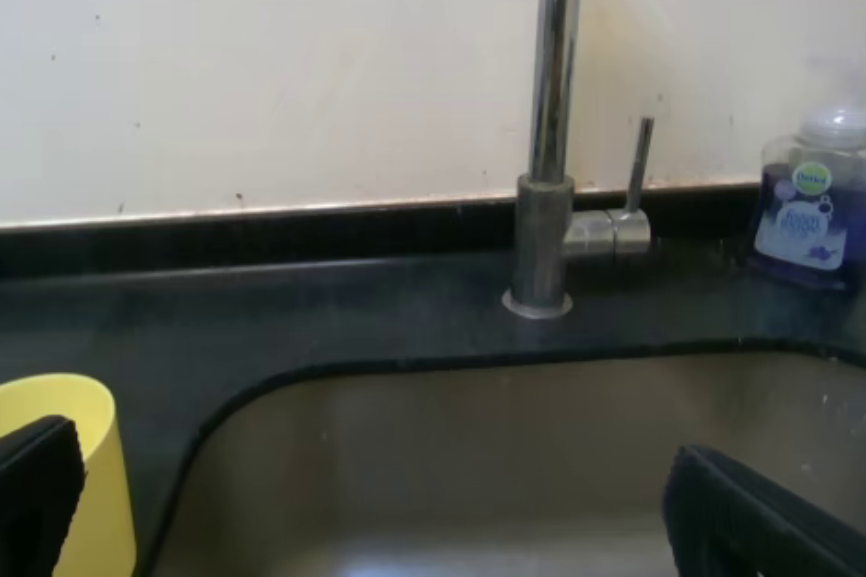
the faucet at [550, 117] distance from fingertips:
0.32 meters
the soap bottle at [828, 190] distance from fingertips:
0.44 meters
the yellow cup at [107, 500] distance from fingertips:
0.17 meters
